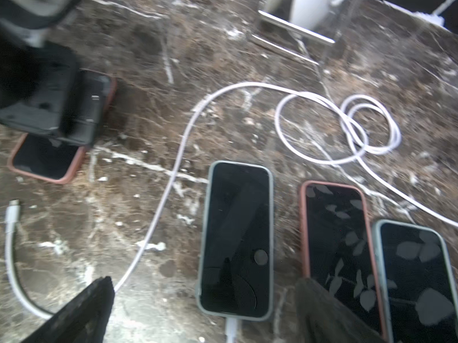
1. How far across, left or right, is the grey phone from the jaws?
(A) 38 millimeters right (B) 38 millimeters left
A
2. From the tips of the fingers, how far forward along the approach axis is the grey phone?
(A) 93 millimeters (B) 341 millimeters (C) 178 millimeters (D) 652 millimeters
A
